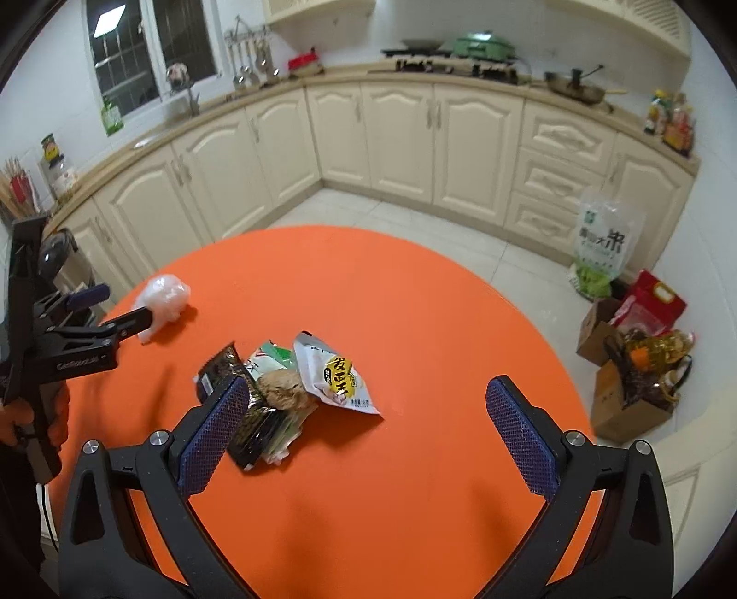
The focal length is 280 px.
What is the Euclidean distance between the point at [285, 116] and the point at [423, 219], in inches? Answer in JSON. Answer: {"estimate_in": 39.3}
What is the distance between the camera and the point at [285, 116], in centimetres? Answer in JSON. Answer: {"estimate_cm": 134.7}
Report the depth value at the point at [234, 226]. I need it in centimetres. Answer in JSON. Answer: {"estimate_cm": 141.5}
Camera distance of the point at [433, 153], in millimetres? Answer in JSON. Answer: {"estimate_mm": 1226}
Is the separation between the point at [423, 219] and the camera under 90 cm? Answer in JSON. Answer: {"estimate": false}
